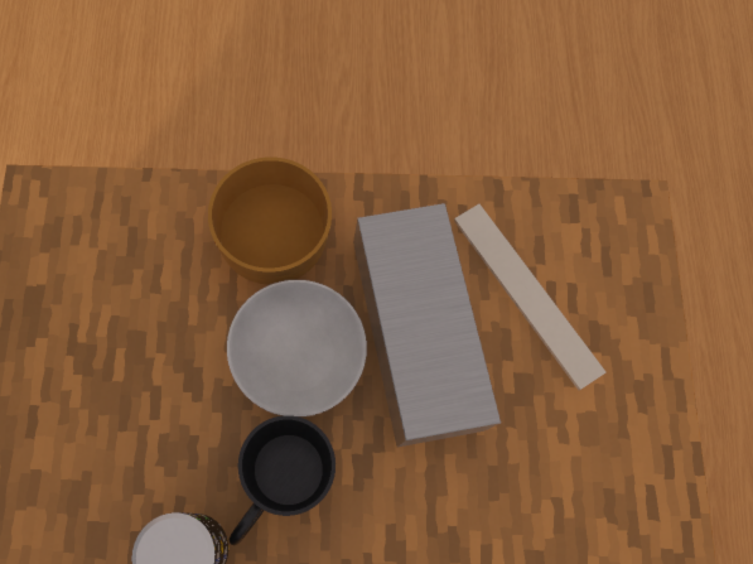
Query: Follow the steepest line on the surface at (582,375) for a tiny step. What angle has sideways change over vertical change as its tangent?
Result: 90 deg.
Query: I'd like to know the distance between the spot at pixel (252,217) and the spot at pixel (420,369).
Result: 0.251 metres.
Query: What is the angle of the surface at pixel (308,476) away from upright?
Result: 90 deg.
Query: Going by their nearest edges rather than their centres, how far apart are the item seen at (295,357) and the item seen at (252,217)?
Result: 0.007 metres.
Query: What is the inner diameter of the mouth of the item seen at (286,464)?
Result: 0.079 metres.
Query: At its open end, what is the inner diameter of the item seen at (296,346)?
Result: 0.131 metres.
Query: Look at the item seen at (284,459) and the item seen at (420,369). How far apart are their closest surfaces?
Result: 0.066 metres.
